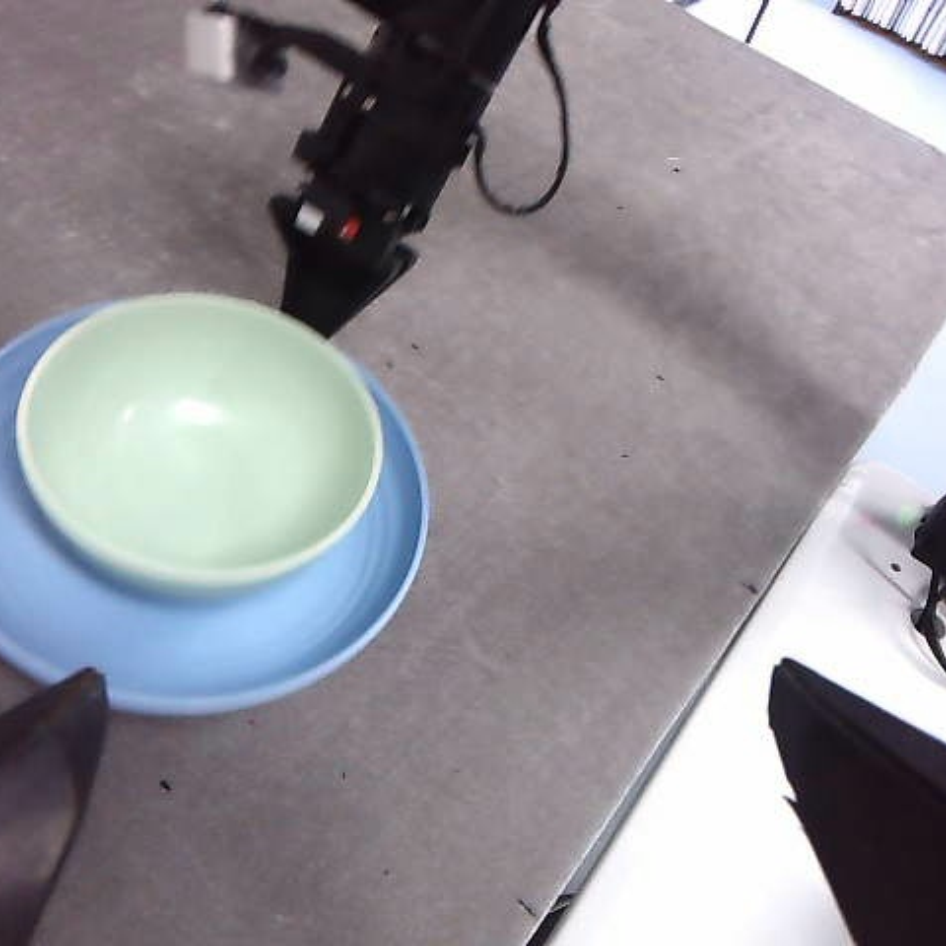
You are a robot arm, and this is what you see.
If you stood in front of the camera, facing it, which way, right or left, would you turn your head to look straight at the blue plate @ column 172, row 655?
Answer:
Right.
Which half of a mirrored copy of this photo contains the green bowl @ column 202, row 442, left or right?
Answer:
Right.
